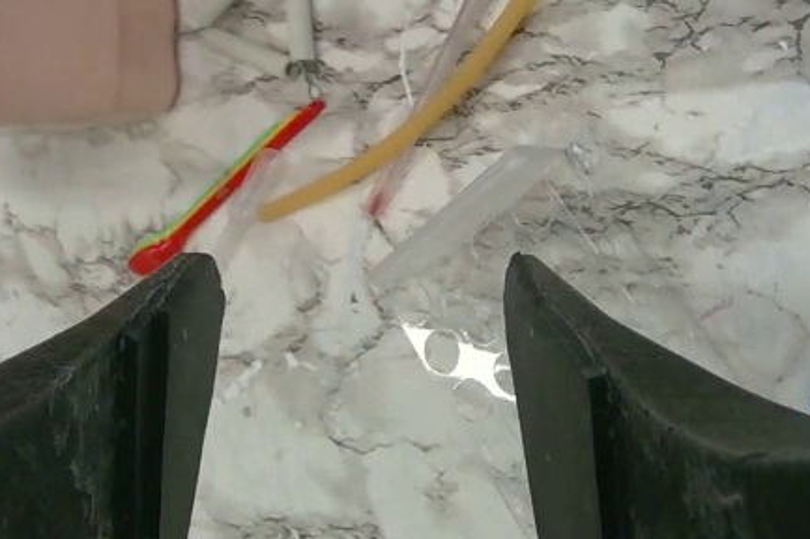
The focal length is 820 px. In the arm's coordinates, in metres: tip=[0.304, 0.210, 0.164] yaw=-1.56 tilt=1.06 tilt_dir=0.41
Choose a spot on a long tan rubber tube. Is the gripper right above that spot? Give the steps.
Long tan rubber tube: pixel (358, 169)
Spot straight below the gripper: (632, 247)
Error right in the image ≈ -0.112 m
Error up in the image ≈ 0.030 m
Image right, in the arm's axes = (cos(yaw), sin(yaw)) = (cos(-1.56), sin(-1.56)) = (0.011, -1.000)
Image up, in the arm's axes = (-sin(yaw), cos(yaw)) = (1.000, 0.011)
Move = error right × image right + error up × image up = -0.112 × (0.011, -1.000) + 0.030 × (1.000, 0.011) = (0.029, 0.112) m
Goal = tip + move = (0.304, 0.210) + (0.029, 0.112) = (0.333, 0.322) m
Distance to move = √(0.029² + 0.112²) = 0.116 m
Lined up (within 0.02 m)? 0.116 ≥ 0.02, so no
